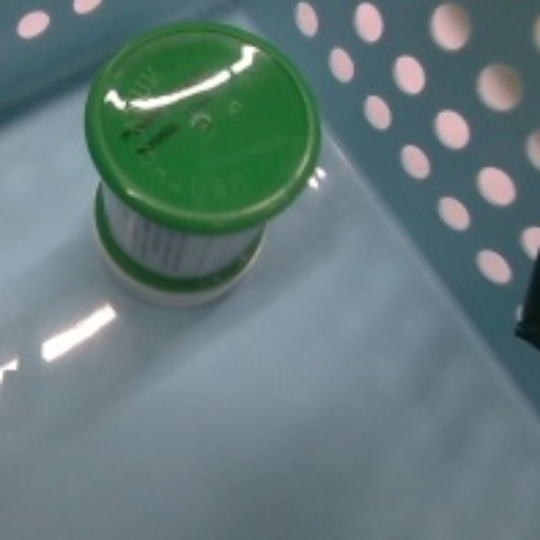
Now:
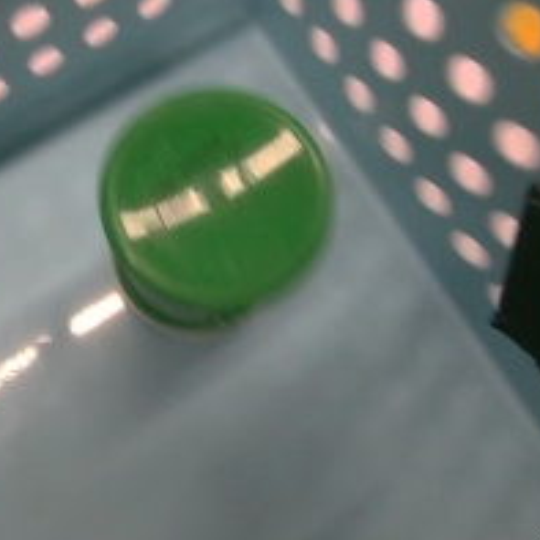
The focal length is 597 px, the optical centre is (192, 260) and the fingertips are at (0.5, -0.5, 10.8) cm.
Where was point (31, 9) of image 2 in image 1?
out of view
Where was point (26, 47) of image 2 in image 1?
[14, 6]
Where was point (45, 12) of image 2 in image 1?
out of view
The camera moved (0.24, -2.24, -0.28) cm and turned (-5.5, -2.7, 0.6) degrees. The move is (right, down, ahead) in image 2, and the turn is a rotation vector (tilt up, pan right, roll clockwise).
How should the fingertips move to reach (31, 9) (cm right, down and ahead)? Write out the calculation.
In image 1: out of view, so can't triangulate
Estimated depth ≈ 12.4 cm
Right of the camera = (x - centre x) * depth / focal length = (31 - 192) * 12.4 / 597 = -3.3 cm
Down from the camera = (y - centre y) * depth / focal length = (9 - 260) * 12.4 / 597 = -5.2 cm
Offset = (right, down, depth) - fingertips = (-3.3, -5.2, 12.4) - (0.5, -0.5, 10.8) = (-3.8, -4.7, 1.6) cm
Would the fingertips close on that exact spot? no
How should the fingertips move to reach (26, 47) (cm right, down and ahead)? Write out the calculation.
In image 1: (14, 6)
Lens distortion: small
Corrected for the turn = (14, 6) rotated by (5.5, 2.7, -0.6) degrees = (34, -59)
Shift in y = -59 - 47 = -106 px
Pixels from centre = -59 - 260 = -319 px
Depth = (focal length * move down - pixels from centre * move ahead) / shift = (597 * (-2.24) - (-319) * (-0.28)) / (-106) = (-1337.28 - 89.32) / (-106) = -1426.6 / (-106) = 13.5 cm
Right of the camera = (x - centre x) * depth / focal length = (26 - 192) * 13.5 / 597 = -3.8 cm
Down from the camera = (y - centre y) * depth / focal length = (47 - 260) * 13.5 / 597 = -4.8 cm
Offset = (right, down, depth) - fingertips = (-3.8, -4.8, 13.5) - (0.5, -0.5, 10.8) = (-4.3, -4.3, 2.7) cm
Would the fingertips close on that exact spot? no
